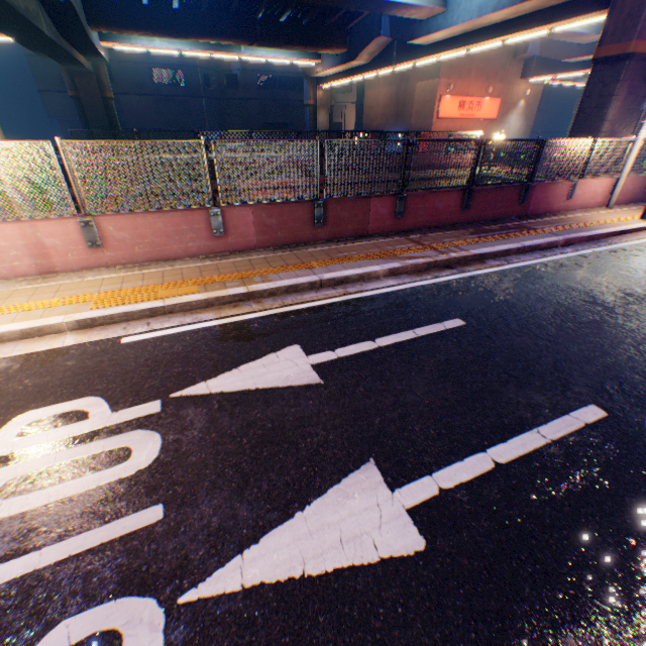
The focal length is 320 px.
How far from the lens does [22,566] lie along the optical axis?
2293mm

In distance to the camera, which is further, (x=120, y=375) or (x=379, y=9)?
(x=379, y=9)

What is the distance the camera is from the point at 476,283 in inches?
260

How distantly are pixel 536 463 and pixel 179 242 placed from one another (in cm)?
702

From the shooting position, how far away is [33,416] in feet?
11.4

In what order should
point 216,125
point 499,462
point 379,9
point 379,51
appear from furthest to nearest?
point 216,125, point 379,51, point 379,9, point 499,462

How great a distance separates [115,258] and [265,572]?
6457 mm

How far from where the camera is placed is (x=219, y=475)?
2.90 metres

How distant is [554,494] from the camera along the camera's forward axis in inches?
109

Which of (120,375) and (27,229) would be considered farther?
(27,229)

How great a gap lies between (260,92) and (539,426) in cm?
5093

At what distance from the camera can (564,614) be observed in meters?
2.09

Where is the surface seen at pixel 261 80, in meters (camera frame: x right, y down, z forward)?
(-7.98, -31.73, 42.22)

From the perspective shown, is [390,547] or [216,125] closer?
[390,547]

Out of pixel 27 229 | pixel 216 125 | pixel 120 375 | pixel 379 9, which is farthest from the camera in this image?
pixel 216 125

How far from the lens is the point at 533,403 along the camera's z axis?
3.70m

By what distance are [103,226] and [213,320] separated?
10.4 feet

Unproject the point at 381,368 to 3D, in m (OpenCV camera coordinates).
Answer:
(0.76, 0.60, 4.21)

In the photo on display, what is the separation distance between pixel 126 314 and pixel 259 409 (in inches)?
119

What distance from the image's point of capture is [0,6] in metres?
12.2

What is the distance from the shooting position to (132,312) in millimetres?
5105

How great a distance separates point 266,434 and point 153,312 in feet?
10.5

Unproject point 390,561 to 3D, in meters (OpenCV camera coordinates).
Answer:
(0.49, 1.72, 2.33)
